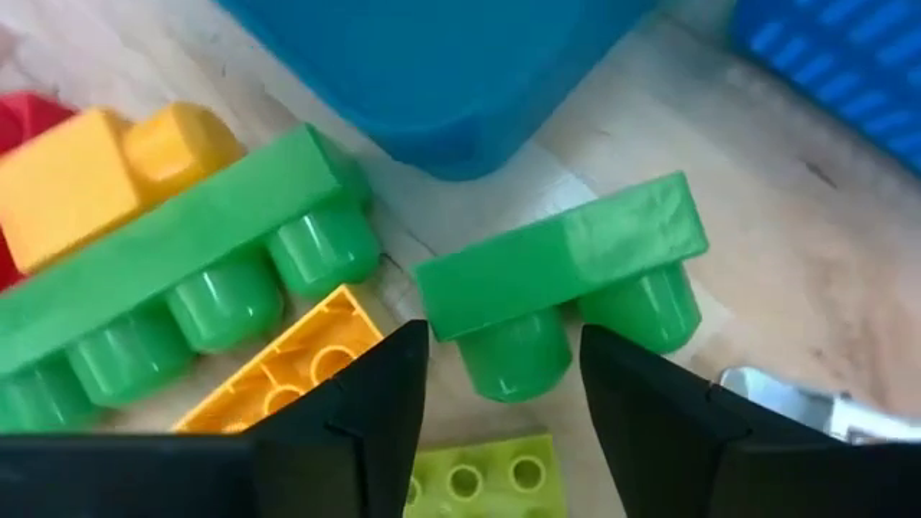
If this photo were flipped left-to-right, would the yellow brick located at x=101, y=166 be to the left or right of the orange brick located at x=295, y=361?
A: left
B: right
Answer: B: right
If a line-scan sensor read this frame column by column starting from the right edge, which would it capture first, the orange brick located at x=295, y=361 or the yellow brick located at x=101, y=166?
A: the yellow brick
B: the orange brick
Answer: B: the orange brick
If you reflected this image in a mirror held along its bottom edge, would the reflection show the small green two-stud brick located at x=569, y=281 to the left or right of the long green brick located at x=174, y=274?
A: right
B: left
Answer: A: right
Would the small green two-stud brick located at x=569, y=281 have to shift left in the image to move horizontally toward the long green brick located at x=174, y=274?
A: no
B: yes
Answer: B: yes
